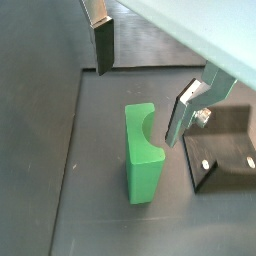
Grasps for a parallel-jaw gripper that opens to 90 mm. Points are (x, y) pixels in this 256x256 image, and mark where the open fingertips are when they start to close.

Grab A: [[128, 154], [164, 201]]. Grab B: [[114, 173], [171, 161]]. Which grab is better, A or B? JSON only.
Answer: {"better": "B", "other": "finger_hits_object"}

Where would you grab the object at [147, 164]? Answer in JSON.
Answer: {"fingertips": [[119, 120], [169, 182]]}

